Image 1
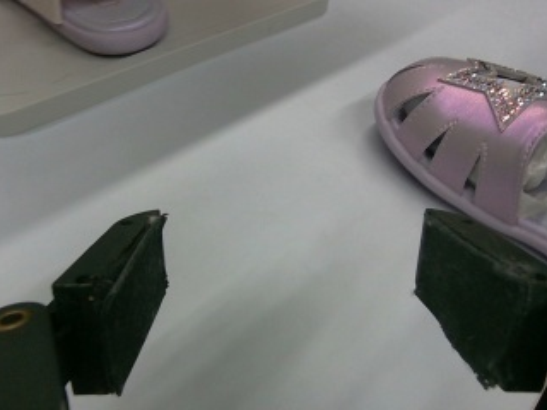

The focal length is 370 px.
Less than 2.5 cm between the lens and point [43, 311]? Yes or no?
No.
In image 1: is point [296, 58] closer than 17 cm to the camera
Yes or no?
No.
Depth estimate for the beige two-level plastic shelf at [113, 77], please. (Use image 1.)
17.8 cm.
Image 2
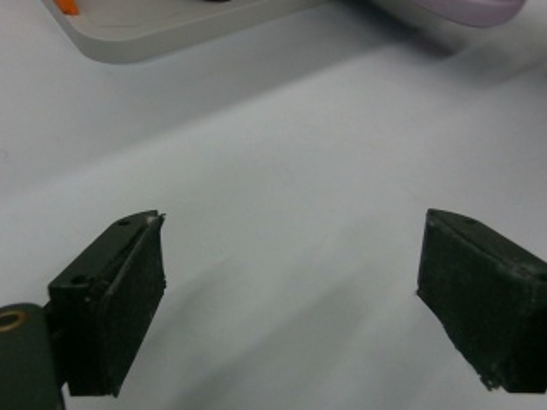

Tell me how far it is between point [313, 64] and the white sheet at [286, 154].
About 6.7 cm apart.
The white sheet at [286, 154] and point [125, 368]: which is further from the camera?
The white sheet at [286, 154] is deeper.
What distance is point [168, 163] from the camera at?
The depth is 14.5 cm.
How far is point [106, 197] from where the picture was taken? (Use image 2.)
It's roughly 13.2 cm from the lens.
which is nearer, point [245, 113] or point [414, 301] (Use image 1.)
Point [414, 301] is nearer the lens.
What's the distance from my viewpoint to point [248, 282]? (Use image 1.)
Maybe 13.8 cm.
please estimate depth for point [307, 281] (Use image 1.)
Estimated at 14.2 cm.
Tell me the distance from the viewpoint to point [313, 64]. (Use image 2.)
Maybe 19.4 cm.
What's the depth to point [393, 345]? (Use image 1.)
I'd estimate 13.2 cm.
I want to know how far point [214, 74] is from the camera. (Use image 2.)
I'd say 17.9 cm.
